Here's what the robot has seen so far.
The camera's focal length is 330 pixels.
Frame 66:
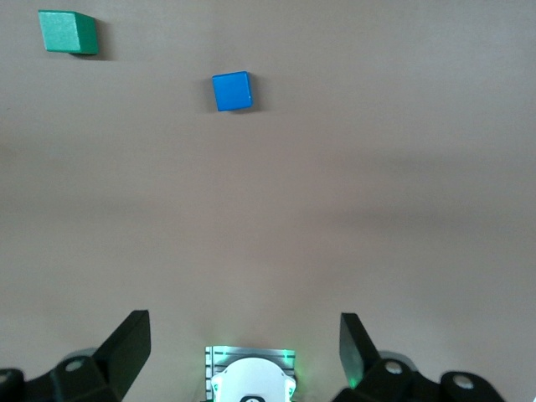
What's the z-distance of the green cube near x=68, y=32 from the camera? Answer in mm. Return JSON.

{"value_mm": 432}

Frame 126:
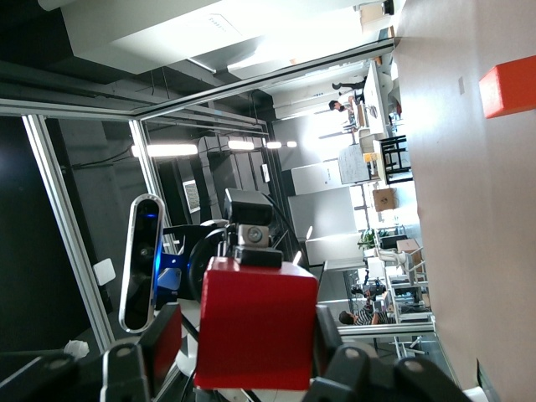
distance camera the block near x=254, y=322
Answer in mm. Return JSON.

{"value_mm": 158}

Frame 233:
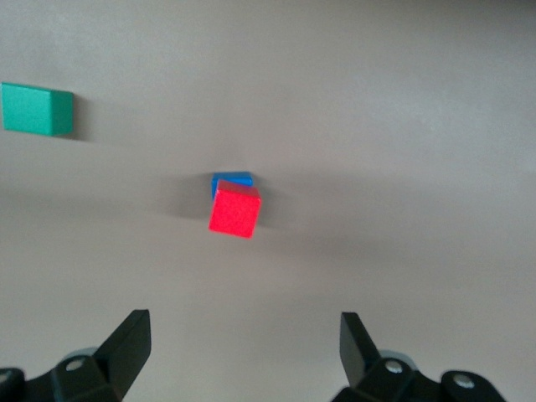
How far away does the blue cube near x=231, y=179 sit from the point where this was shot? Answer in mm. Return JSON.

{"value_mm": 404}

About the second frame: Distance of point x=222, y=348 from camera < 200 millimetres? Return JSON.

{"value": true}

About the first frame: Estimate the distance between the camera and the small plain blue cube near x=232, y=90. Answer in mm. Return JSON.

{"value_mm": 462}

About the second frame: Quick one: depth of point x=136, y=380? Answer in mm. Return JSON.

{"value_mm": 94}

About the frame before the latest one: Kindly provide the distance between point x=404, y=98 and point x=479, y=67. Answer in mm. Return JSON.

{"value_mm": 728}

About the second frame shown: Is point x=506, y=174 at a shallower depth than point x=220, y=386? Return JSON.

{"value": false}

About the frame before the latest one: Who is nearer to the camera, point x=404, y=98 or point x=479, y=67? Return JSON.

{"value": "point x=479, y=67"}

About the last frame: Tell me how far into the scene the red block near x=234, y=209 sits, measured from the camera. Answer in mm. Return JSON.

{"value_mm": 359}

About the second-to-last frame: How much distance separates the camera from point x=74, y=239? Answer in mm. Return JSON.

{"value_mm": 1146}

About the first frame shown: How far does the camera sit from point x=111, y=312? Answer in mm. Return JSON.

{"value_mm": 663}

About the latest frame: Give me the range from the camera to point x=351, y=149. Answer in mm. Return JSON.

{"value_mm": 451}

